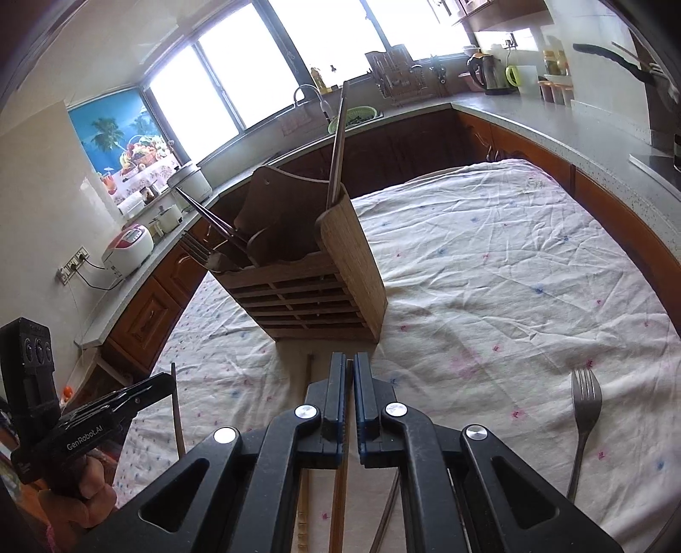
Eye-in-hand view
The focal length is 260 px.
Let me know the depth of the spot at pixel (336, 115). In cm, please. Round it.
141
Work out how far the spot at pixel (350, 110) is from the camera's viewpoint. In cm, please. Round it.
132
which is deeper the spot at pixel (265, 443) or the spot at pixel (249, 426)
spot at pixel (249, 426)
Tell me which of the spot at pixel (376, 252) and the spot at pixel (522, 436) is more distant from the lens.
spot at pixel (376, 252)
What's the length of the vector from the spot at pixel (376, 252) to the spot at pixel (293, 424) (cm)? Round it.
32
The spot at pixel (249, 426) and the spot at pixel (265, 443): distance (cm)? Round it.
22
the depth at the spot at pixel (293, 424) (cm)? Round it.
7
